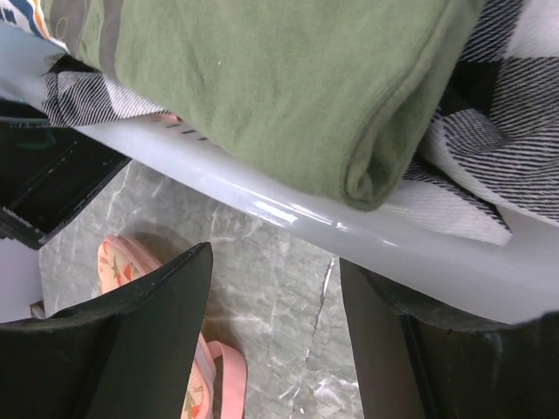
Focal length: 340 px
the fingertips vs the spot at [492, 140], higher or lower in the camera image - Lower.
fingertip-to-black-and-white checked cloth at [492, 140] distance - 96 millimetres.
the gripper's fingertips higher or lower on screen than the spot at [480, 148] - Lower.
